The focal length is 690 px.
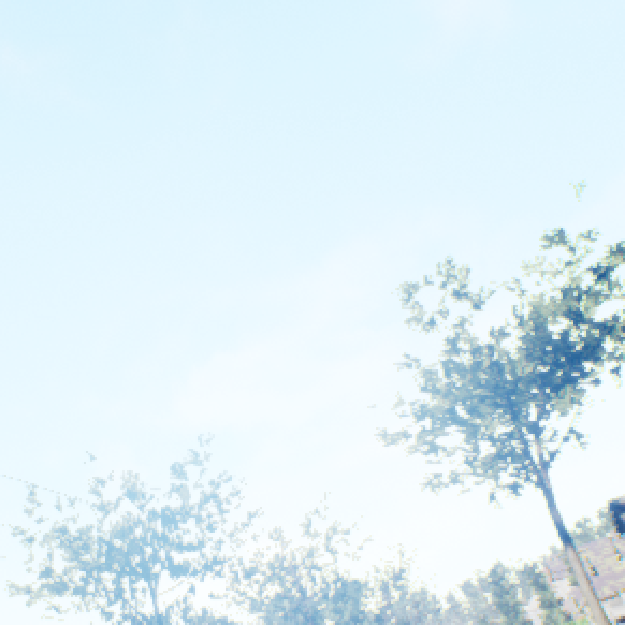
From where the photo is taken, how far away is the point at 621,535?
53.5 metres

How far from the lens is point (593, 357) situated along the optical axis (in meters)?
39.9

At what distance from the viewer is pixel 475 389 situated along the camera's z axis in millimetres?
39668

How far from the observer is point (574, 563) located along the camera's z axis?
1485 inches
